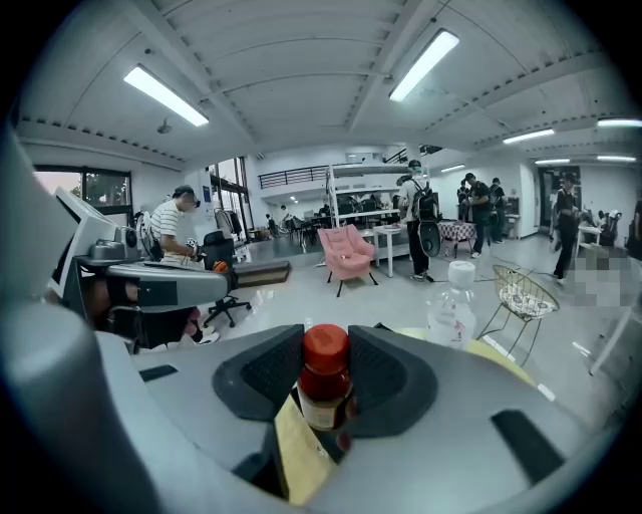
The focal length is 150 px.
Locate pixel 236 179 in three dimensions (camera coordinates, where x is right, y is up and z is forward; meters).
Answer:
(-3.834, 3.138, 5.620)

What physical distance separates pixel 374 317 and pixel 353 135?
339.9 cm

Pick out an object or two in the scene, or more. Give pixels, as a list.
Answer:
- red cap (326, 348)

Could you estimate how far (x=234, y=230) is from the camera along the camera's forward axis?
4528 millimetres

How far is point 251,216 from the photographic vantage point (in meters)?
5.947

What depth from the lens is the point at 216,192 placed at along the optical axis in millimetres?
4469

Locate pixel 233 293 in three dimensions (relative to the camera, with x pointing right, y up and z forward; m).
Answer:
(-1.666, -0.754, 2.449)

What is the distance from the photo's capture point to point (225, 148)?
8.420 ft

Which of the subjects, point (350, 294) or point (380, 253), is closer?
point (350, 294)

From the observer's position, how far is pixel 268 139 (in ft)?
8.597

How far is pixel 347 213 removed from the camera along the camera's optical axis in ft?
8.573

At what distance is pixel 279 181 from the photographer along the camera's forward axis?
5704 millimetres

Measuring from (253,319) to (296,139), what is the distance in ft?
10.967

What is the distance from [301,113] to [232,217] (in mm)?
3797

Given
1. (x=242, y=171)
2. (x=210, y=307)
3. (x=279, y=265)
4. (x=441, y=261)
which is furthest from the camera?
(x=242, y=171)

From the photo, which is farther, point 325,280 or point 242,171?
point 242,171

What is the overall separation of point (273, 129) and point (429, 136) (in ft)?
11.516

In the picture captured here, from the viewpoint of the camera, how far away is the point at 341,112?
214.9 cm
